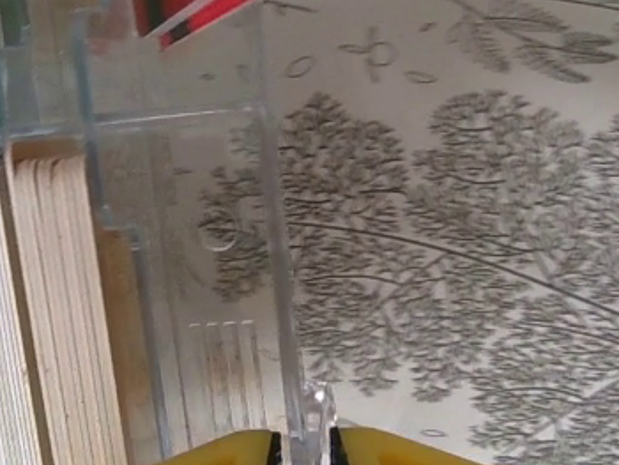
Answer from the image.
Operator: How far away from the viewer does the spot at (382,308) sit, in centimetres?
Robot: 17.8 cm
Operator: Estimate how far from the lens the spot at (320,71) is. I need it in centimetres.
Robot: 16.9 cm
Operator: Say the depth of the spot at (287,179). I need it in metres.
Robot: 0.175 m
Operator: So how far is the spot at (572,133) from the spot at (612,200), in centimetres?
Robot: 1.9 cm
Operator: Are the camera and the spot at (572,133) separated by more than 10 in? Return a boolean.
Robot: false
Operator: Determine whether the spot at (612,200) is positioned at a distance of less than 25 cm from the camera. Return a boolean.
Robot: true
